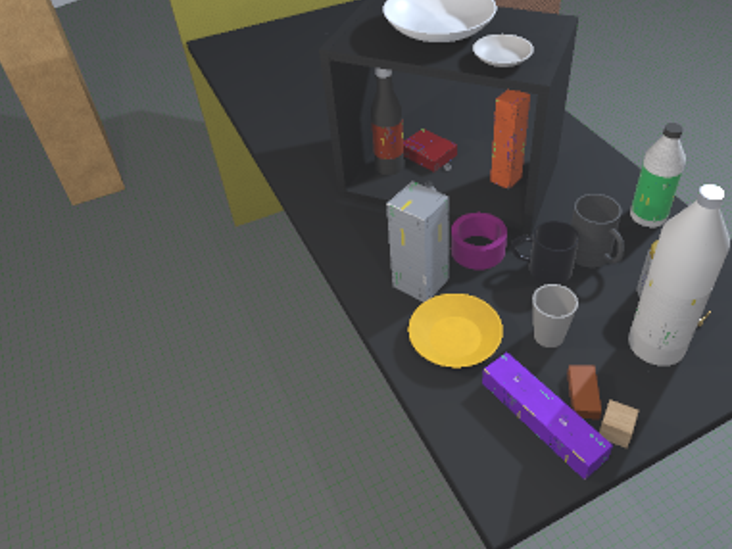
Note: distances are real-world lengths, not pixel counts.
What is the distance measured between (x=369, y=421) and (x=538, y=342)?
81.6cm

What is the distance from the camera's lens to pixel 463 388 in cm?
101.3

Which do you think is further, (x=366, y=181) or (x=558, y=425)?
(x=366, y=181)

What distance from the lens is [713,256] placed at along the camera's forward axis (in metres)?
0.839

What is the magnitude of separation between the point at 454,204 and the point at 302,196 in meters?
0.308

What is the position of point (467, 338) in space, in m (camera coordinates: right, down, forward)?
(0.165, 0.103, 1.072)

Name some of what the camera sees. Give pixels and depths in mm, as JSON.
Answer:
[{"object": "bowl", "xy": [439, 12], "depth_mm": 1175}, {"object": "block", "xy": [585, 392], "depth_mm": 965}]

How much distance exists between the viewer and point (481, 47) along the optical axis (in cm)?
106.6

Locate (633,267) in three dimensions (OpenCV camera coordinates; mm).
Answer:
(472, -12, 1152)

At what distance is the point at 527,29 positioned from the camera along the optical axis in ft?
3.679

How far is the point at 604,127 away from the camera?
2.597 m

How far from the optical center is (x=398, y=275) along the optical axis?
1135mm

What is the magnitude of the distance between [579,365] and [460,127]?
2.246 feet

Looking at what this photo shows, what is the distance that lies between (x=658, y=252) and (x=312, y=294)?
133.6cm

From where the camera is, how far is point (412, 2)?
3.850 feet

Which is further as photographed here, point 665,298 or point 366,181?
point 366,181

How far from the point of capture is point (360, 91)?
4.190 feet
